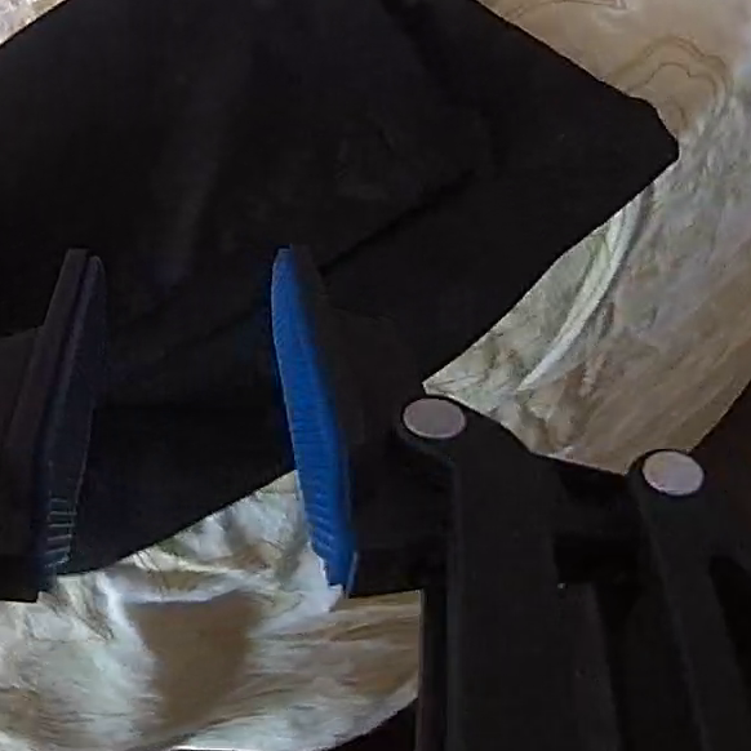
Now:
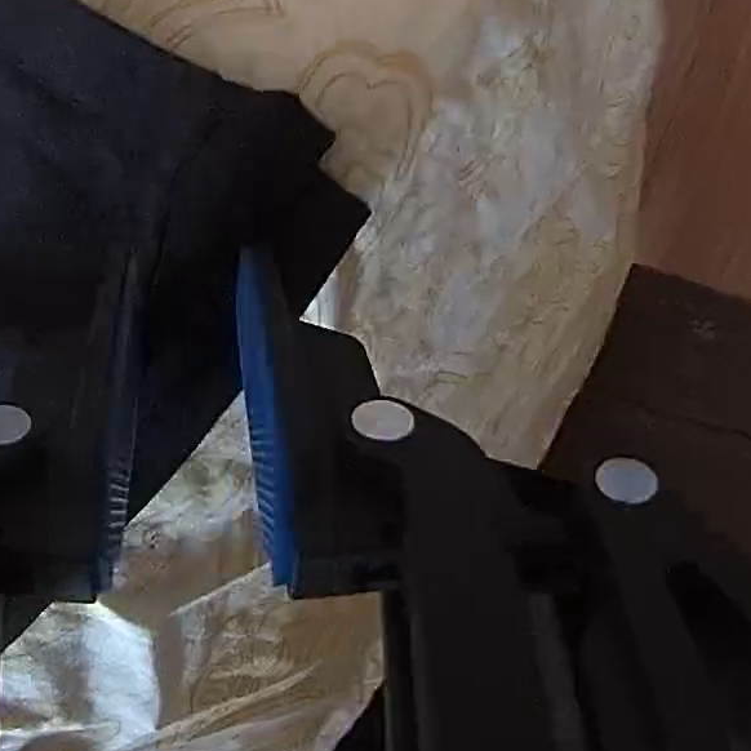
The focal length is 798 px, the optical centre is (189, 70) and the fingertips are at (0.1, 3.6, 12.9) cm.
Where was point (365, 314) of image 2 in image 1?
[638, 258]
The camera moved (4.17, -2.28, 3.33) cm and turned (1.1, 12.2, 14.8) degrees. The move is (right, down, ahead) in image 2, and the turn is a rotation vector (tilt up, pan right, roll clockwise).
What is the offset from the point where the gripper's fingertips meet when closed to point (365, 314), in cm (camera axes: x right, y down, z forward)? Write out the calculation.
Same point in image 1: (638, 258)
Lens distortion: significant, but it mostly cancels in the depth
Without the rotation = (638, 258) rotated by (-1.1, -12.2, -14.8) degrees = (469, 166)
Shift in y = 166 - 314 = -148 px
Pixels from centre = 166 - 70 = 96 px
Depth = (focal length * move down - pixels from centre * move ahead) / shift = (798 * (-2.28) - 96 * 3.33) / (-148) = (-1819.44 - 319.68) / (-148) = -2139.12 / (-148) = 14.5 cm
Right of the camera ≈ 3.4 cm
Down from the camera ≈ 4.7 cm
Offset = (right, down, depth) - fingertips = (3.4, 4.7, 14.5) - (0.1, 3.6, 12.9) = (3.3, 1.1, 1.6) cm
Between the fingers? maybe
